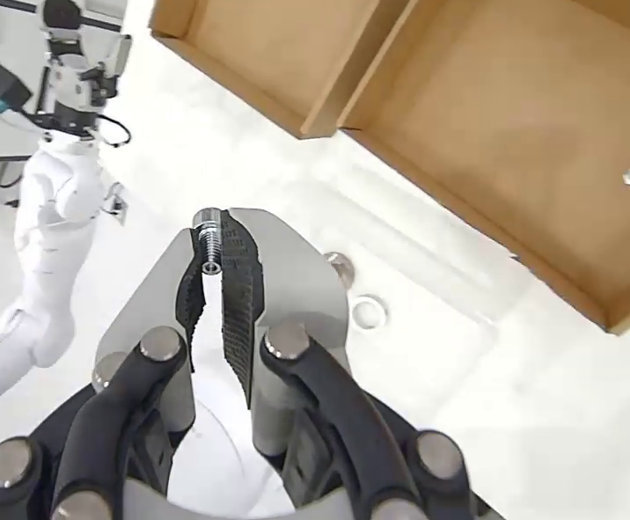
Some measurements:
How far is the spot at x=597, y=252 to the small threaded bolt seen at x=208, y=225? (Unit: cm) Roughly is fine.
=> roughly 42cm
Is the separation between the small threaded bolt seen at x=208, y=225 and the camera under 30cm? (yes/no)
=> yes
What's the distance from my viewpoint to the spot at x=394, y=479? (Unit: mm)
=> roughly 67mm
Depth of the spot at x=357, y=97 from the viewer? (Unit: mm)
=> roughly 438mm
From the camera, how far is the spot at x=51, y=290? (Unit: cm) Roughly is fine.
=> roughly 60cm
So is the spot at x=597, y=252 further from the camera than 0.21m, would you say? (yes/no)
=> yes
